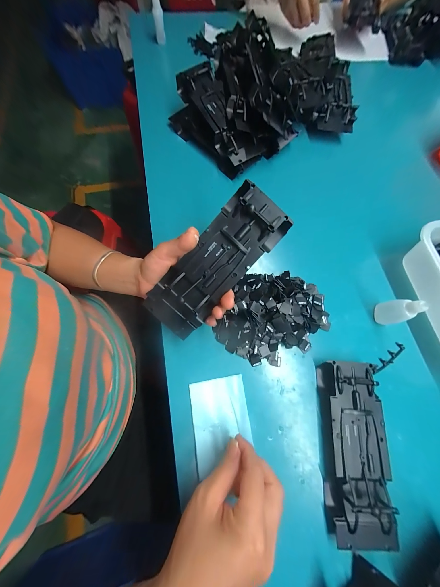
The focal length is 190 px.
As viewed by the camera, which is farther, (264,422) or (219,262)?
(264,422)

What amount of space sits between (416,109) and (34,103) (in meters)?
2.030

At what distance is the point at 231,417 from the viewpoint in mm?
248

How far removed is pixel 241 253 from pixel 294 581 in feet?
1.201

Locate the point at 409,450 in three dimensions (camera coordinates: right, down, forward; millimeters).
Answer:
(249, 207, 251)

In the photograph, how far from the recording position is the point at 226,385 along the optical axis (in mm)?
257

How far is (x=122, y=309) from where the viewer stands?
0.447 metres

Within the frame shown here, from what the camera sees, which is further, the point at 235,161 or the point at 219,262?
the point at 235,161

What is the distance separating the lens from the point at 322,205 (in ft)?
1.765

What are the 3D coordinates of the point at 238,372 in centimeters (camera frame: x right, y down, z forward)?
(2.5, 11.0, 26.6)

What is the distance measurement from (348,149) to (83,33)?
5.825 feet

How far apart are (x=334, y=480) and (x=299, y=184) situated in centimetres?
57.3

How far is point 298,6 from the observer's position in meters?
0.447

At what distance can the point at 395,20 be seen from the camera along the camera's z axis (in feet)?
1.734

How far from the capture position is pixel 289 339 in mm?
271

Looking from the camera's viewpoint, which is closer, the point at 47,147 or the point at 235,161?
the point at 235,161

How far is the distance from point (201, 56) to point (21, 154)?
1668 mm

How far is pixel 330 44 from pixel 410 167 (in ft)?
1.151

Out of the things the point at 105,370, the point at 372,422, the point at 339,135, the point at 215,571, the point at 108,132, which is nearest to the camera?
the point at 215,571

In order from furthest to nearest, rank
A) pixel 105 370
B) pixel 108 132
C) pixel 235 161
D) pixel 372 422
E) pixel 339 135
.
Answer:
pixel 108 132
pixel 339 135
pixel 235 161
pixel 105 370
pixel 372 422

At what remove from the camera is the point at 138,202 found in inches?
43.72

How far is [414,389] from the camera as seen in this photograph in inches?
10.89

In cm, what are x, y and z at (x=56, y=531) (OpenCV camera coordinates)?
(-64.0, 92.6, 74.4)
